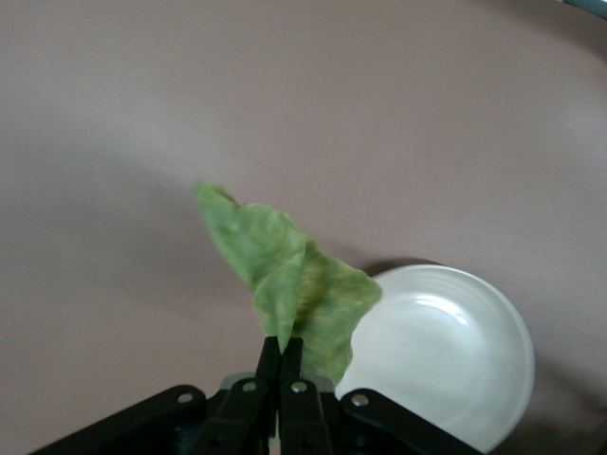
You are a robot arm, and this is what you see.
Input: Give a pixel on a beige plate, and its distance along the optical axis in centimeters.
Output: (447, 351), 36 centimetres
